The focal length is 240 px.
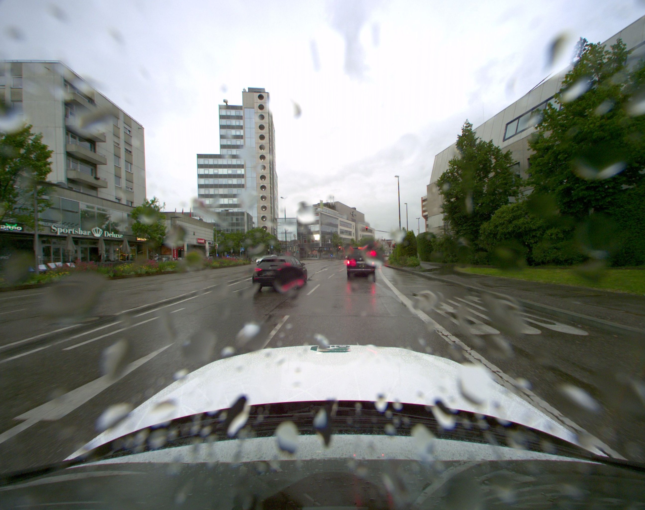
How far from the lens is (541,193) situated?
51.6ft

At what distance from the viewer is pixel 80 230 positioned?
76.9ft

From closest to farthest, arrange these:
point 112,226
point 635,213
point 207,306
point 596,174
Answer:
point 207,306 < point 635,213 < point 596,174 < point 112,226

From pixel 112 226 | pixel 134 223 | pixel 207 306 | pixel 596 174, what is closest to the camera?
pixel 207 306

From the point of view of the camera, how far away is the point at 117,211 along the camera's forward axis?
29556mm

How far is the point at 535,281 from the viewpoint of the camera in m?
10.6

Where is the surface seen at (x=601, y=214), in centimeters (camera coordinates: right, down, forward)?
(1519, -213, 1334)

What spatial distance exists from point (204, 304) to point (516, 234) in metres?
19.5

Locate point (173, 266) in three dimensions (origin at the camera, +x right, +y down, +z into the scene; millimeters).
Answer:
(-13357, 1081, 21020)

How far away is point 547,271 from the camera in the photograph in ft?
38.9

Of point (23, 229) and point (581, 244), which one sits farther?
point (23, 229)

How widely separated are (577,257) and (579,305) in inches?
430

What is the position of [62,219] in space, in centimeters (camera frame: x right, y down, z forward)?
(-2483, -313, 2262)

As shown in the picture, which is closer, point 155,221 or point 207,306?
point 207,306

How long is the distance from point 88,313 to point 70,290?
21.6 feet

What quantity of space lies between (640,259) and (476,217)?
10.5m

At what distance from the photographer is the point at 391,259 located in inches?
1233

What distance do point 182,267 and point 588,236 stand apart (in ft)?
95.1

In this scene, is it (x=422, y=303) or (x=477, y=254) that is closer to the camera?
(x=422, y=303)

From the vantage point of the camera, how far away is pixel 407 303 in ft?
23.2

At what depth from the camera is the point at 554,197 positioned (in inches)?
565

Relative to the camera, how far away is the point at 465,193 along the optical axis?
19.7m

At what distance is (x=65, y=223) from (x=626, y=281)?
3848 cm
